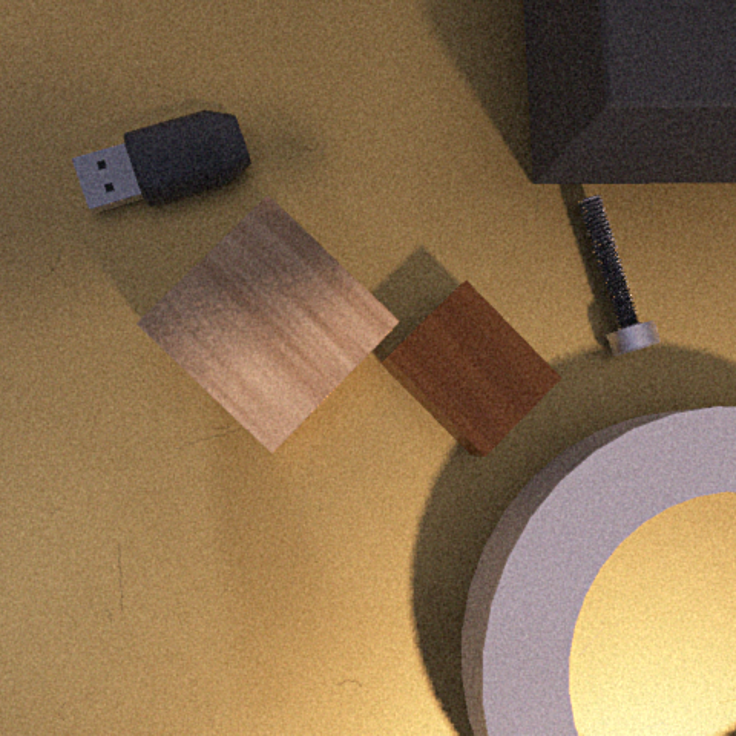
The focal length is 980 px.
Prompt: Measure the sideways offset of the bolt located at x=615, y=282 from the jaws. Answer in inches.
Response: Close to 2.4in to the right.

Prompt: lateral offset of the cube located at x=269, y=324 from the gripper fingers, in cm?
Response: Should be 1.7cm to the left.

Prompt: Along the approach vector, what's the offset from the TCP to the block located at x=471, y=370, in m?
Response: Approx. 0.095m.

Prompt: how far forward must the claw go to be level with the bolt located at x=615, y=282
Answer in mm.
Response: Around 117mm to go.

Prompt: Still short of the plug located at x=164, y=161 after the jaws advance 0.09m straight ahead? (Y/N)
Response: Y.

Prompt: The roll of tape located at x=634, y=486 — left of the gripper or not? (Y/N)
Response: N.

